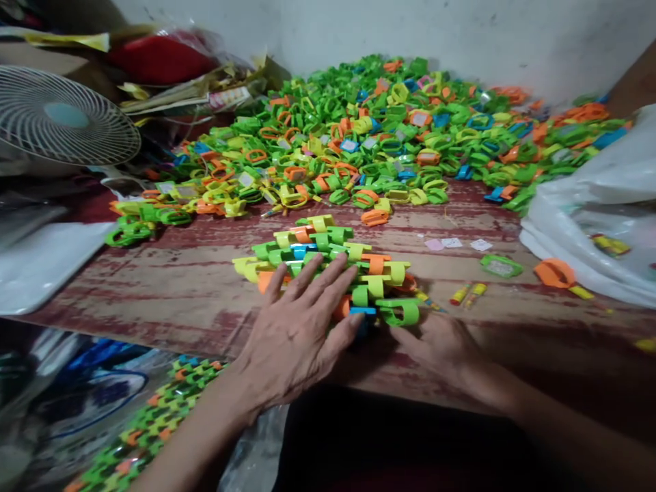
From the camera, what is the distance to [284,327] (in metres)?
0.185

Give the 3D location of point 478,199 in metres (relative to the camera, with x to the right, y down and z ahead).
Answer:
(0.357, -0.146, 0.467)

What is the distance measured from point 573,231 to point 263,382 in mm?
472

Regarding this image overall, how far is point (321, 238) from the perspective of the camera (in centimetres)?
27.9

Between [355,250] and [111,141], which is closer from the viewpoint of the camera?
[355,250]

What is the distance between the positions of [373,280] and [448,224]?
0.301 m

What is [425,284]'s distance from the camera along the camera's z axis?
1.073 feet

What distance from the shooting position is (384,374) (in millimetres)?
249

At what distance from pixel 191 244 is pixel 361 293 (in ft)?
1.397

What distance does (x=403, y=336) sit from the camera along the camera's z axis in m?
0.228

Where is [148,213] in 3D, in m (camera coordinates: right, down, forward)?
(-0.390, -0.094, 0.526)

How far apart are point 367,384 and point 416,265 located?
0.228 meters

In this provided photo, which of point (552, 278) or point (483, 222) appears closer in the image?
point (552, 278)

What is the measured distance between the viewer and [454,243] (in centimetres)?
38.1

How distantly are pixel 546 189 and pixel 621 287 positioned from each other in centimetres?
22.1

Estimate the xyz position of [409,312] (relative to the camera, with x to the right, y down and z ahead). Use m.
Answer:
(0.076, 0.081, 0.189)

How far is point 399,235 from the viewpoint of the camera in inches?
16.41

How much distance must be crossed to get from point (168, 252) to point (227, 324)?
0.266 meters

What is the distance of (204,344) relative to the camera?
1.064 ft

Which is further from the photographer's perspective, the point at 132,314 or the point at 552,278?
the point at 132,314

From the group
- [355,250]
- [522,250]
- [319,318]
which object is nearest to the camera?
[319,318]

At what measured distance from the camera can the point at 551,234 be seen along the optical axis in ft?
1.022

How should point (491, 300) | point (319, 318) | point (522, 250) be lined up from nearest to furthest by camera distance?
1. point (319, 318)
2. point (491, 300)
3. point (522, 250)
